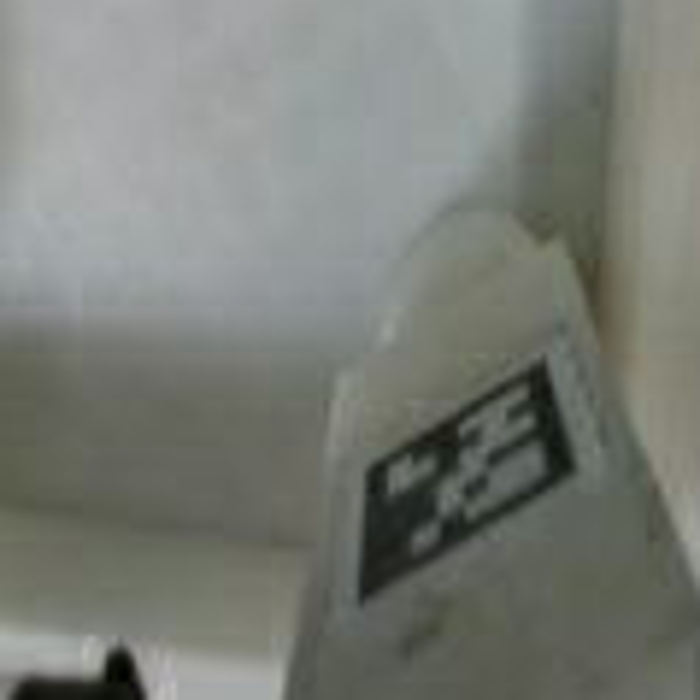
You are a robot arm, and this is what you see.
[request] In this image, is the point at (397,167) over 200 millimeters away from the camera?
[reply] No
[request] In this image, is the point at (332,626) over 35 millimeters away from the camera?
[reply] Yes
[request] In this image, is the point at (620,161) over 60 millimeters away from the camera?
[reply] Yes
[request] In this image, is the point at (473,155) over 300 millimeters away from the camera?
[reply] No
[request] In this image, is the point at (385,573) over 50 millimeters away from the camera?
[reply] Yes
